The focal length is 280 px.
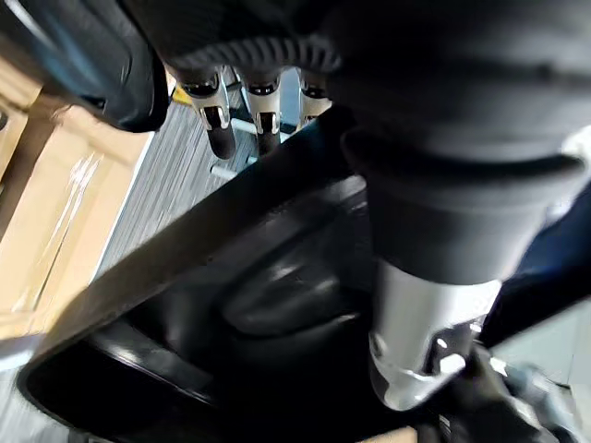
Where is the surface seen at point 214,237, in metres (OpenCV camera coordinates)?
(-0.032, 0.003, 0.100)

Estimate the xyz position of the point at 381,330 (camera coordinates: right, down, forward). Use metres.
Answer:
(0.026, 0.034, 0.092)

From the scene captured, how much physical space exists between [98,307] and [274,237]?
9.2 cm

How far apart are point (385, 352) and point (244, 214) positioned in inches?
2.71

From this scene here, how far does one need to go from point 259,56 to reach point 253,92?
8.2 cm

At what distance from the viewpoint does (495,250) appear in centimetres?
6.0

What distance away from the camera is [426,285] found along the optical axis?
0.07 meters

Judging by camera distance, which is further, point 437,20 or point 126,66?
point 126,66

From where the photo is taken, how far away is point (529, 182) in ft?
0.16

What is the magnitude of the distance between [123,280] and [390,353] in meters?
0.11

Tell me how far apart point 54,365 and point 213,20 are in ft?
0.55

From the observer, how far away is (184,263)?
0.335 ft

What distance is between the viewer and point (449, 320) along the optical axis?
7.6 cm

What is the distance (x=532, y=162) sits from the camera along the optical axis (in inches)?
1.94

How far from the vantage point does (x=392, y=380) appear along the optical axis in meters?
0.11

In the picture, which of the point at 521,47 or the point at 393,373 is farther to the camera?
the point at 393,373

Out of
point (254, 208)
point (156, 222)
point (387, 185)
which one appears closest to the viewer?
point (387, 185)

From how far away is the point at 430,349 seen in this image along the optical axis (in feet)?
0.28

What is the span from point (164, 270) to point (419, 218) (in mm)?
92

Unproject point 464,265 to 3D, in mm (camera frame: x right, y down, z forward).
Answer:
(37, 8, 64)

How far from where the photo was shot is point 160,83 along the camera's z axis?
1.340 ft

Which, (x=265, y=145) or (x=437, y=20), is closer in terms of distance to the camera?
(x=437, y=20)

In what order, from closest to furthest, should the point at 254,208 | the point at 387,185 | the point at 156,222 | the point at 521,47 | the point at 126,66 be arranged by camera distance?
the point at 521,47
the point at 387,185
the point at 254,208
the point at 126,66
the point at 156,222
